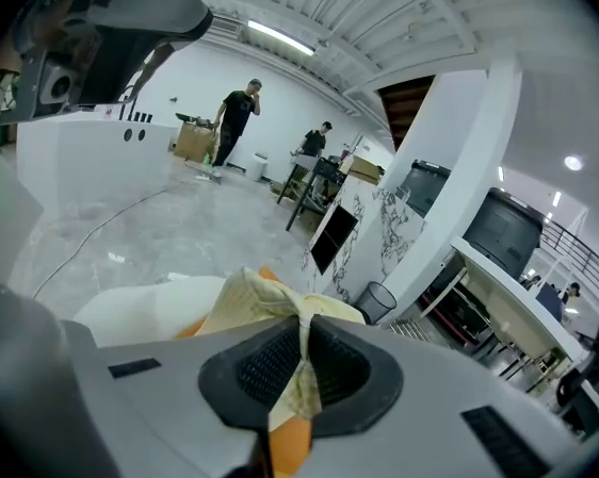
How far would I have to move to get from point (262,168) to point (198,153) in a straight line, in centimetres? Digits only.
136
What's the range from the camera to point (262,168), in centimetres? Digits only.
335
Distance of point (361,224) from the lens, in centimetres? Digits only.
81
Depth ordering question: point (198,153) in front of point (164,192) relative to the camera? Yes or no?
No.
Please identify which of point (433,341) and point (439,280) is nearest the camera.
point (433,341)
